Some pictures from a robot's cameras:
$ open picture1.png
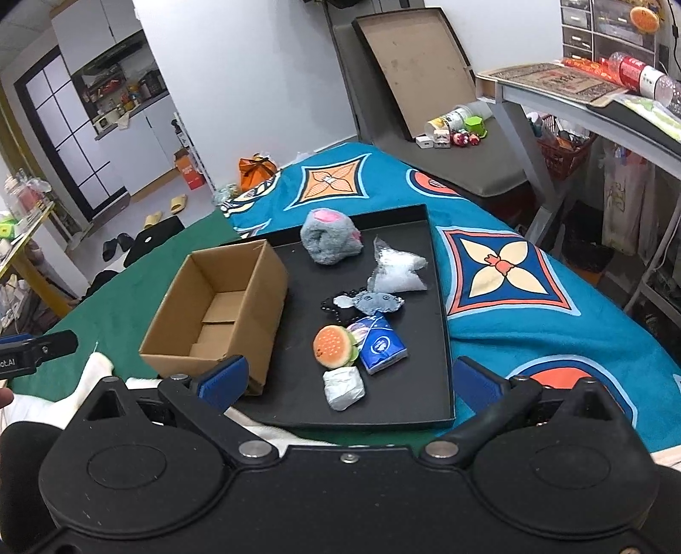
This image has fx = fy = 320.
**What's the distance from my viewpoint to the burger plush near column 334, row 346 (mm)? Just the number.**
367

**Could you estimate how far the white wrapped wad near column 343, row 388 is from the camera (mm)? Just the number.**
333

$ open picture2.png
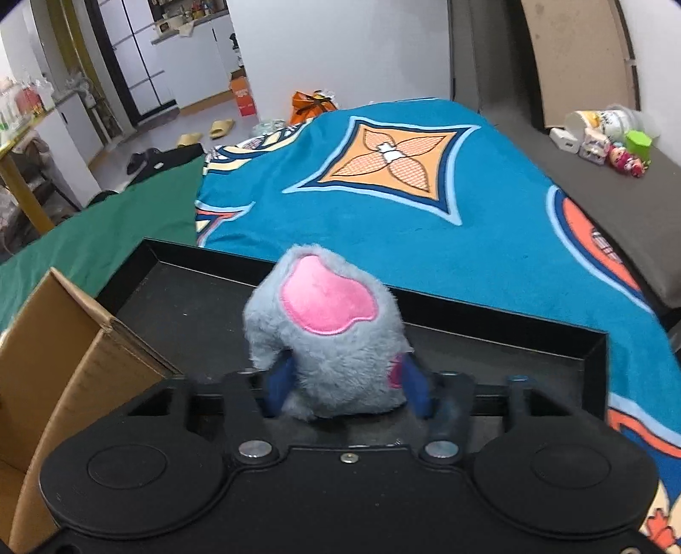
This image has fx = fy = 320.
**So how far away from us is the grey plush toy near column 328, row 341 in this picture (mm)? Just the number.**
122

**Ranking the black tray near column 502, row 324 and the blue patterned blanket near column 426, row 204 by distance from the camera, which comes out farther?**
blue patterned blanket

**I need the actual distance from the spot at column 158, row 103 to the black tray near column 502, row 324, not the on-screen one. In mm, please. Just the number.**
3361

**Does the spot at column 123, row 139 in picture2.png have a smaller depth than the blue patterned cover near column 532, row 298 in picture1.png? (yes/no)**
no

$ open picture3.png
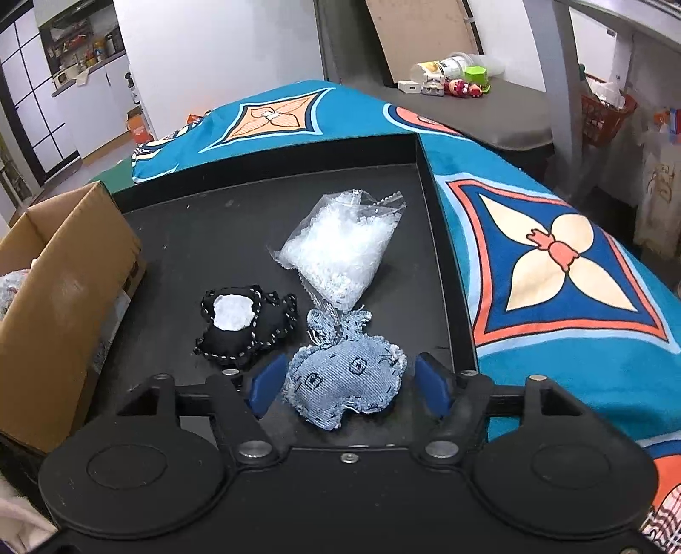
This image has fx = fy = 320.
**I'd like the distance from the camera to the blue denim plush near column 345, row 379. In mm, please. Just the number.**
127

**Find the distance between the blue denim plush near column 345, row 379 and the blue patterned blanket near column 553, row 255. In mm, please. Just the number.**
180

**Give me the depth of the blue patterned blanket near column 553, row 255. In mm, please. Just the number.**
200

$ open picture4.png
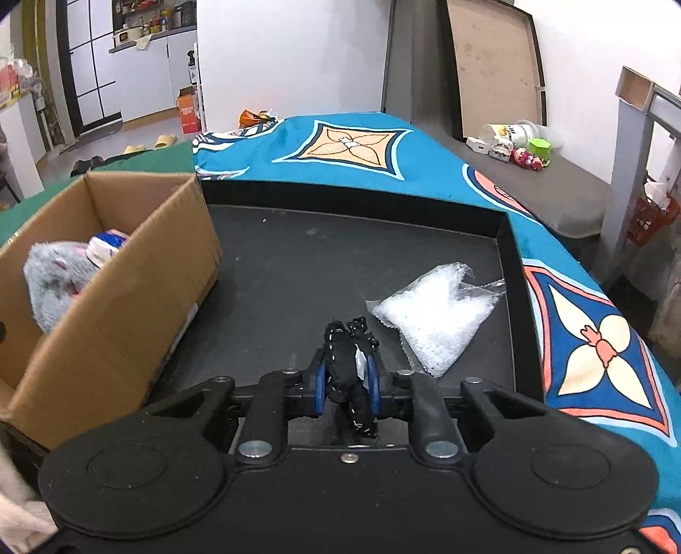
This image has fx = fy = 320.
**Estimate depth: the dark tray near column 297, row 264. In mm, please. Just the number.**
273

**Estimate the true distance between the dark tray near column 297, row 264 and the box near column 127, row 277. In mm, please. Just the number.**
152

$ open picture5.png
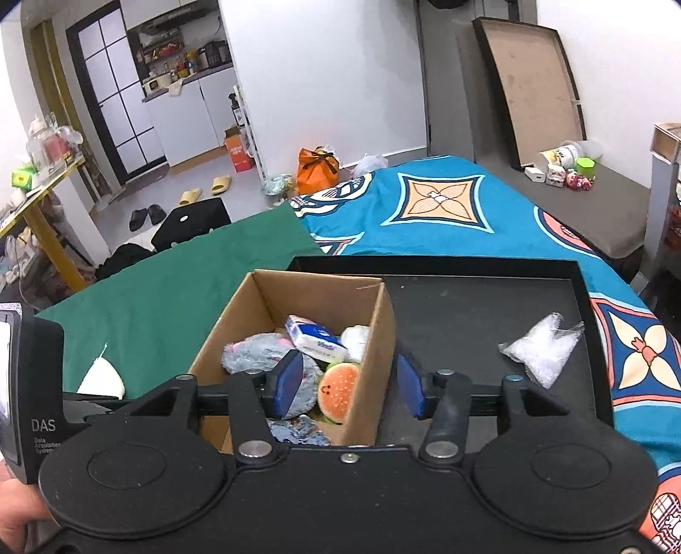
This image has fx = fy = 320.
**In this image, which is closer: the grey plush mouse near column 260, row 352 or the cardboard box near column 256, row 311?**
grey plush mouse

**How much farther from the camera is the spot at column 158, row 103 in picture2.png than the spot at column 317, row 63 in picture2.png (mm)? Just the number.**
1200

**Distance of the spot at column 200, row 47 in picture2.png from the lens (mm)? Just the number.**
1696

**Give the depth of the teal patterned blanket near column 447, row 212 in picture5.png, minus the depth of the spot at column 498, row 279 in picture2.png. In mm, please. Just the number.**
312

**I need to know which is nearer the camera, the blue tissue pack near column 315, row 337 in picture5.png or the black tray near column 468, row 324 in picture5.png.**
blue tissue pack

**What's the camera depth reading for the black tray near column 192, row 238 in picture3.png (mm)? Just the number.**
266

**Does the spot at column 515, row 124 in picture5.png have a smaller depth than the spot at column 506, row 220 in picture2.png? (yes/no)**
no

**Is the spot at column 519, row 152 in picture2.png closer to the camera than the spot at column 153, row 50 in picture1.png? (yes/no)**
yes

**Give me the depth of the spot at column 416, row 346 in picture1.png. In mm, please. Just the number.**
377

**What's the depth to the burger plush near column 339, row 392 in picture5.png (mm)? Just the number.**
283

